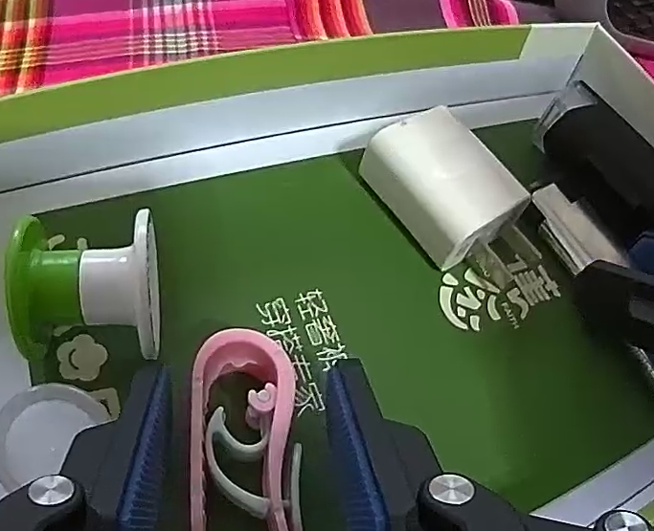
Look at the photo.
Prompt: Let me know the depth of pixel <597, 450>. Report lengths in cm. A rough figure will do.
Response: 14 cm

Prompt: depth of pixel <156, 49> relative to pixel <601, 146>, how much more
Report lengths in cm. A rough figure will do.
Response: 3 cm

Prompt: Who is nearer to the camera, pixel <501, 133> or pixel <87, 526>?
Response: Pixel <87, 526>

Prompt: Compute the depth of pixel <468, 83> in camera coordinates. Report lengths in cm. A rough figure will do.
Response: 19 cm

Prompt: Let me check the distance from pixel <602, 484> to pixel <156, 49>. Report lengths in cm. A rough figure will do.
Response: 20 cm

